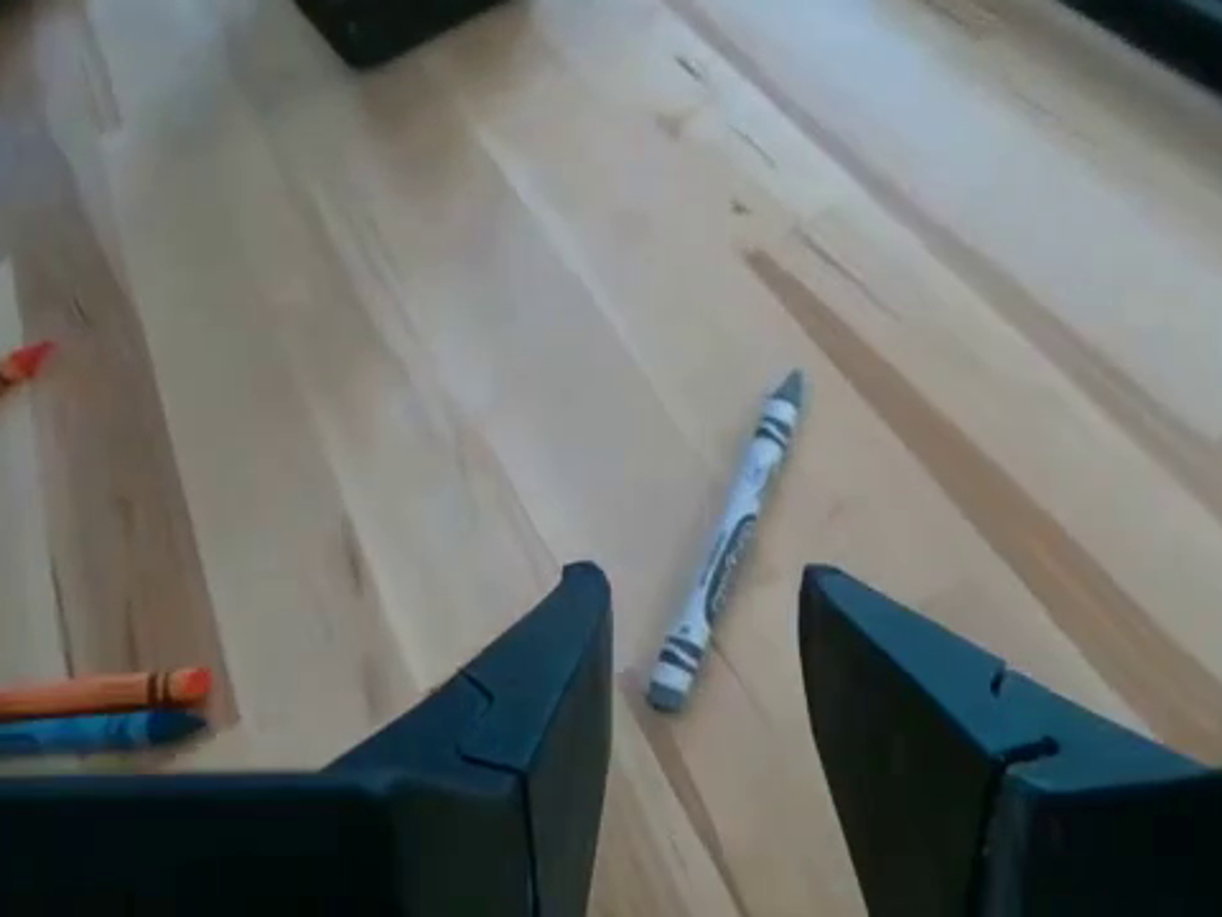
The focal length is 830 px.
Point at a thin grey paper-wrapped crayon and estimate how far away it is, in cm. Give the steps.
Pixel: (729, 541)
Edge pixels: (659, 708), (796, 370)
Span in pixels = √((796 - 659)² + (708 - 370)²) = 365 px
Actual span ≈ 9.3 cm
Depth = focal length · actual span / span in pixels = 830 · 9.3 / 365 = 21.1 cm
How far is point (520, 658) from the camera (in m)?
0.077
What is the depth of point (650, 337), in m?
0.239
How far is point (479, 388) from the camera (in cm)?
24.2
